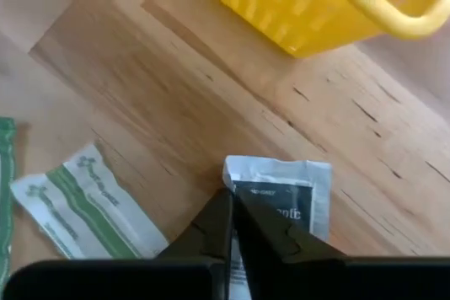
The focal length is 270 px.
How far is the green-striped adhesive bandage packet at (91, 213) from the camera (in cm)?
8.1
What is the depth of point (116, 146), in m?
0.08
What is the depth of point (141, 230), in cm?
8.6
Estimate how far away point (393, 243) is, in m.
0.10
